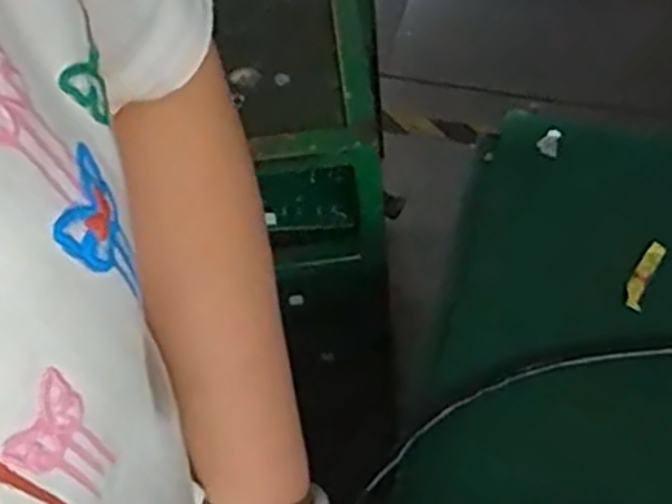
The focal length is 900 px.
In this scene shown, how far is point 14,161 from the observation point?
19.8 cm

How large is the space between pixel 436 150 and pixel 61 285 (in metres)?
1.523

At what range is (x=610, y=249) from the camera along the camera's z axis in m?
0.723

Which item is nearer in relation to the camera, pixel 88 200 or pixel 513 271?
pixel 88 200

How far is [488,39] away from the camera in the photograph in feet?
7.213

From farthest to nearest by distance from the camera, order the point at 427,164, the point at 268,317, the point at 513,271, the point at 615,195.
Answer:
the point at 427,164, the point at 513,271, the point at 615,195, the point at 268,317

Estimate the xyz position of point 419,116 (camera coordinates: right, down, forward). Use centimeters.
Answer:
(16.1, -26.0, 172.3)

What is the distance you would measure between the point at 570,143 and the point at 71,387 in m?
0.565

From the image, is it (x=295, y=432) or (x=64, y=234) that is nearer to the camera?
(x=64, y=234)

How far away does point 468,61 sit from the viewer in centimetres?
218.3

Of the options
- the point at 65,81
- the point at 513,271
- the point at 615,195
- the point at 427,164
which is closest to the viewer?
the point at 65,81

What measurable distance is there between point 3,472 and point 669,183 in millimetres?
589

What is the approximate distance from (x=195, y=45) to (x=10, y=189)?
16.1 cm

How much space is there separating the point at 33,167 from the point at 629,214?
22.93 inches

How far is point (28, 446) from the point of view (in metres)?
0.202

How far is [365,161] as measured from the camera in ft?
2.069

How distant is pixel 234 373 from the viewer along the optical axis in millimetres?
399

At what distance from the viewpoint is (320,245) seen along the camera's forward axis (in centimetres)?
76.0

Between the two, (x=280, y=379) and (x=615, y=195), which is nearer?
(x=280, y=379)

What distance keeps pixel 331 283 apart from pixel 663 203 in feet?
0.927

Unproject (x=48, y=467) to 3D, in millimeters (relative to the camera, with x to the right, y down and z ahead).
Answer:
(-65, 49, 207)

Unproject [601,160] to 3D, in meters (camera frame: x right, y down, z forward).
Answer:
(0.210, -0.073, 0.701)

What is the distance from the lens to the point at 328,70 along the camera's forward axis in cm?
67.6
